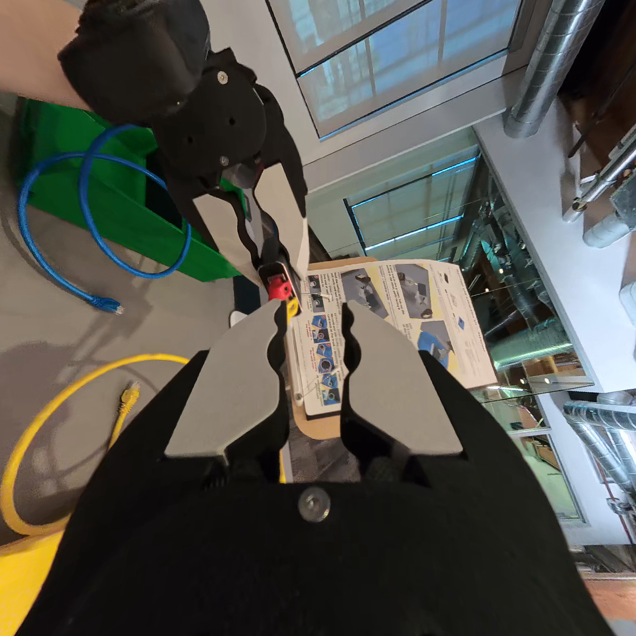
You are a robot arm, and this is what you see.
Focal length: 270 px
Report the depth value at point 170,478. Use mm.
58 mm
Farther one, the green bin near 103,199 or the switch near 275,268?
the green bin
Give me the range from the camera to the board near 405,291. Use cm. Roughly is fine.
55 cm
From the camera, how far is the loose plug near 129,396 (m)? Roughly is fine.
0.32 m
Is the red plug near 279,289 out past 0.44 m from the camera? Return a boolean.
false
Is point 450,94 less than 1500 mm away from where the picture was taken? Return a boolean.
false
